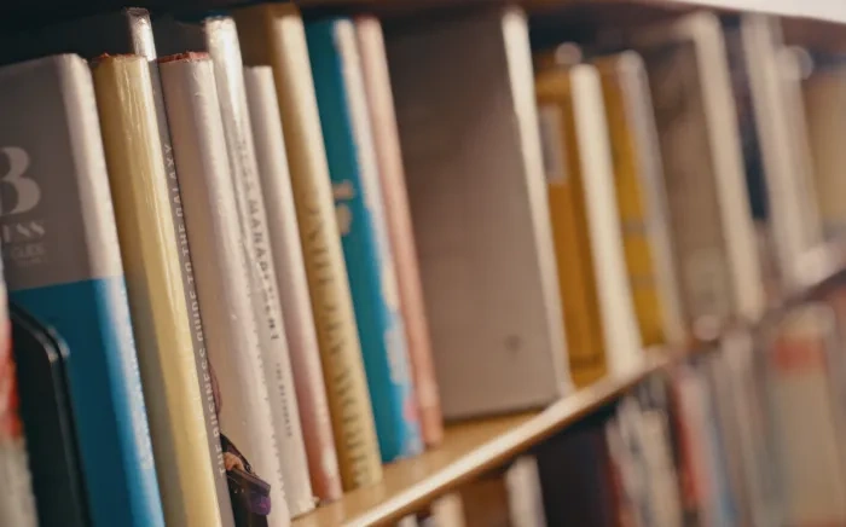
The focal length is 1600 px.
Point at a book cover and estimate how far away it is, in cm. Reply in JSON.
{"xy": [251, 237], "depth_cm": 73.7}
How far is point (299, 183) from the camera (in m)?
0.794
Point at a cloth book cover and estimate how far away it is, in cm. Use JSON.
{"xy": [364, 233], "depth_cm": 83.6}
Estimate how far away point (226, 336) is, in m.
0.710
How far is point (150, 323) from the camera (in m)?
0.669
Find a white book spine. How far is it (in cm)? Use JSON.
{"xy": [288, 288], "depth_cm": 76.7}
